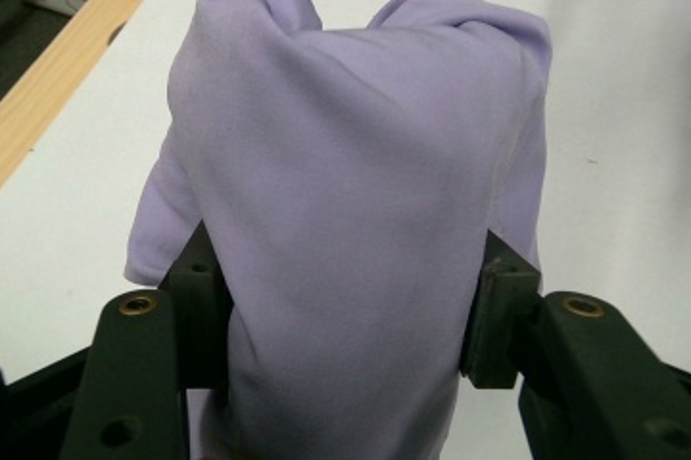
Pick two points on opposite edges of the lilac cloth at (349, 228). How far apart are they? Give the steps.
Real span ≈ 11.6 cm
Edge pixels: (136, 217), (534, 238)
Apparent span = √((534 - 136)² + (238 - 217)²) = 399 px
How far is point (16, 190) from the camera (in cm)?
30.3
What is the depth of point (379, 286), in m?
0.072
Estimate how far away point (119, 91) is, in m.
0.331
